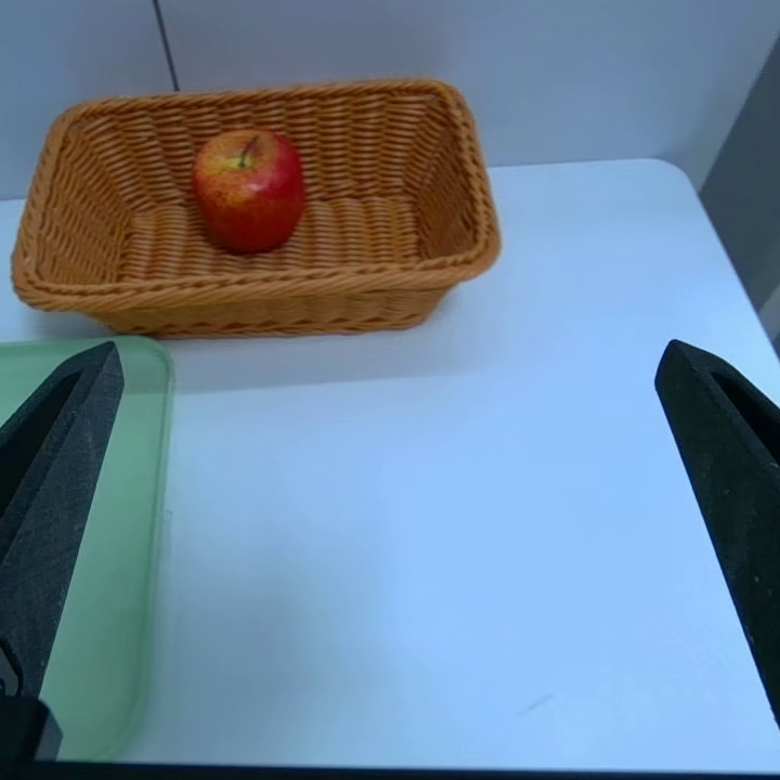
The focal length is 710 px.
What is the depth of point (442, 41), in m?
0.49
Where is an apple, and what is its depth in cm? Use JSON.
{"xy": [246, 171], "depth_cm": 46.4}
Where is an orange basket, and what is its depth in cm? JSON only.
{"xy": [116, 256], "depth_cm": 52.4}
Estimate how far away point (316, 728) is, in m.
0.35
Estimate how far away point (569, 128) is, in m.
0.55
